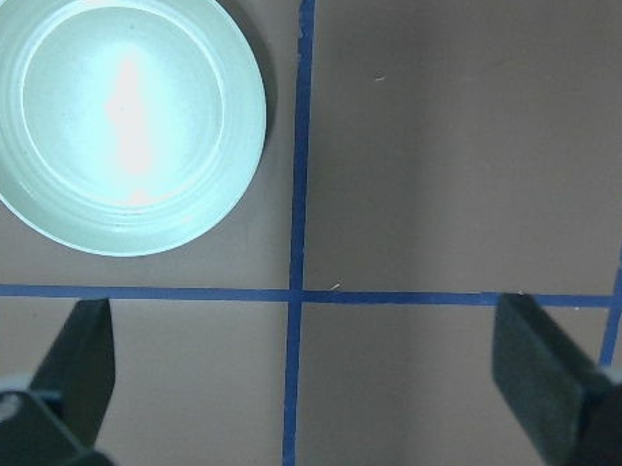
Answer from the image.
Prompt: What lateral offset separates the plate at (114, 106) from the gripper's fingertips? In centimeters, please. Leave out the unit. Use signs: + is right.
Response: -11.4

